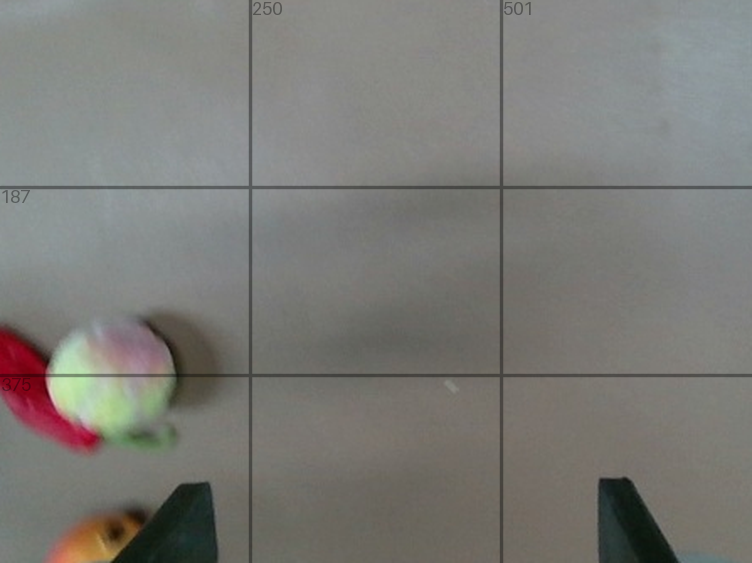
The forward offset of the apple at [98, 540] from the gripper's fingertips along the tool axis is 28.2 centimetres.
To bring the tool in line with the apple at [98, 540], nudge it left.
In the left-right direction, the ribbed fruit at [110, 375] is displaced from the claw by 21.5 centimetres to the left.
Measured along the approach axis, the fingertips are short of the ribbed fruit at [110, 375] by 26.9 centimetres.
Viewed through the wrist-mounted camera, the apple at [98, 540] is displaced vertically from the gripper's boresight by 17.7 centimetres down.
